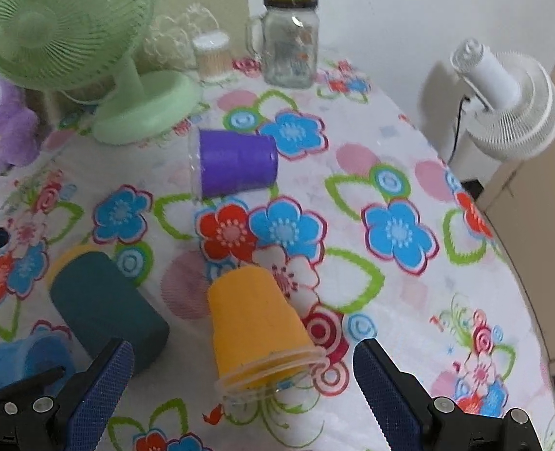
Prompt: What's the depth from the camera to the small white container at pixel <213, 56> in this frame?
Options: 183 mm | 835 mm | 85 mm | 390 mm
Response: 390 mm

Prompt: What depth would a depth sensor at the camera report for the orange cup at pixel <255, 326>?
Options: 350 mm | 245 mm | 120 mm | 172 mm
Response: 172 mm

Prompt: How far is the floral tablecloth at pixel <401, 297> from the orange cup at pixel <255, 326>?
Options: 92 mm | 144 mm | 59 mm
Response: 144 mm

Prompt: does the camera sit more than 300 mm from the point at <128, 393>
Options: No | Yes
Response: No

